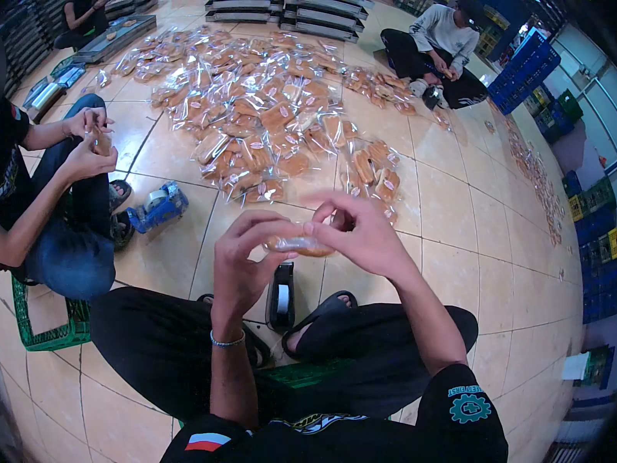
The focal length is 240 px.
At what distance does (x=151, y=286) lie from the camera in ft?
2.01

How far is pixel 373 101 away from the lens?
1093mm

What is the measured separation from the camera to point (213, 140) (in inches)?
29.67

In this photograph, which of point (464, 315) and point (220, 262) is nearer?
point (220, 262)

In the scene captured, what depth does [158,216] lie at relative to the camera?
63.5 centimetres

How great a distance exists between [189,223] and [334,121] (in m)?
0.68

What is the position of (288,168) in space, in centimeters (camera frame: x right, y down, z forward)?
(-6.8, -22.4, 82.2)

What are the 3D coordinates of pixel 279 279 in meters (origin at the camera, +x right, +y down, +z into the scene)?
(-0.078, 0.130, 0.637)

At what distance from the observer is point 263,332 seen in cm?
65.1

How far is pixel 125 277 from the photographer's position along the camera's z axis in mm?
600

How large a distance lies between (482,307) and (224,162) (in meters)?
1.30

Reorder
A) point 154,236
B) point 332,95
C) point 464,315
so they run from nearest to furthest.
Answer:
1. point 464,315
2. point 154,236
3. point 332,95

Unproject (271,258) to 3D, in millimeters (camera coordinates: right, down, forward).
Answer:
(-45, 34, 289)

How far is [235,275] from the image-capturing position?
24.6cm

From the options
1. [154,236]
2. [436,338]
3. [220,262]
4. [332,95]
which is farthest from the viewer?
[332,95]

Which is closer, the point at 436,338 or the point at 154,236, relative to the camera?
the point at 436,338

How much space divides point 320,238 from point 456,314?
1.327 ft

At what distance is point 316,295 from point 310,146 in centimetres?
55.0

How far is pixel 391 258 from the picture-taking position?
25.5 cm

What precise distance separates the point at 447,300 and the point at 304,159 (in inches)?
32.29

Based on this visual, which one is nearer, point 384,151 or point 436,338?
point 436,338

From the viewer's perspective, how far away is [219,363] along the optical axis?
0.27 metres

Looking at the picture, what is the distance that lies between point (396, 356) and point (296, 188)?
617 millimetres
